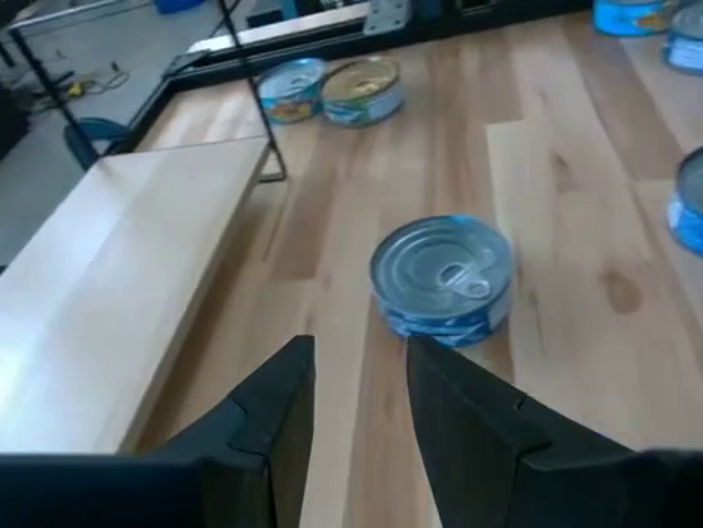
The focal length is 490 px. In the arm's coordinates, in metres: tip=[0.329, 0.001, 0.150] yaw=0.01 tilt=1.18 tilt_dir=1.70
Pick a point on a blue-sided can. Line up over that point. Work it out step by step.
Blue-sided can: at (442, 278)
Spot straight below the gripper: below the picture
Error right in the picture ≈ 0.028 m
Error up in the picture ≈ 0.141 m
Picture right, in the arm's axes = (cos(yaw), sin(yaw)) = (cos(0.01), sin(0.01)) = (1.000, 0.010)
Picture up, in the arm's axes = (-sin(yaw), cos(yaw)) = (-0.010, 1.000)
Move = error right * picture right + error up * picture up = 0.028 * (1.000, 0.010) + 0.141 * (-0.010, 1.000) = (0.027, 0.141) m
New position = tip + move = (0.329, 0.001) + (0.027, 0.141) = (0.356, 0.142) m
Length of the move = sqrt(0.027^2 + 0.141^2) = 0.144 m
Lined up to begin with (within 0.02 m)? 0.144 >= 0.02, so no
